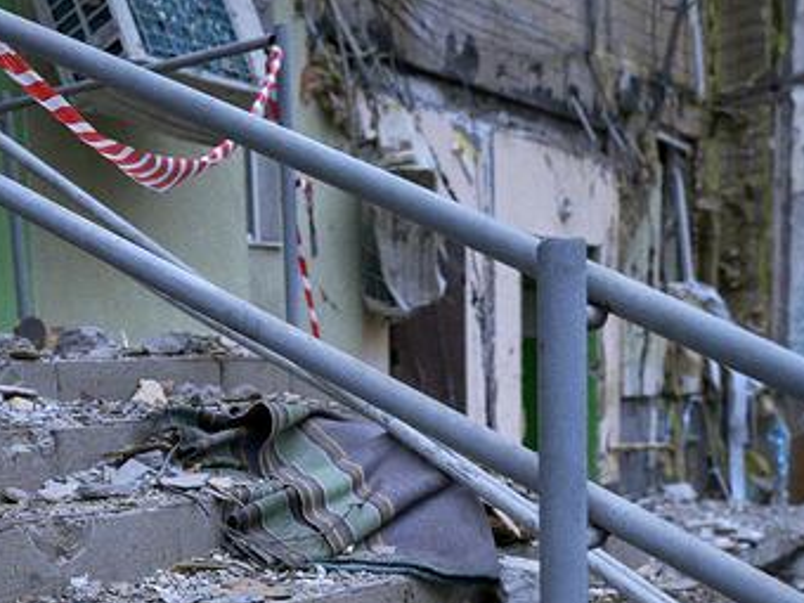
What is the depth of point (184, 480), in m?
2.557
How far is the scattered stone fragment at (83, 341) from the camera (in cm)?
364.8
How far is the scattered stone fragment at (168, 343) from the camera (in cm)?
365.2
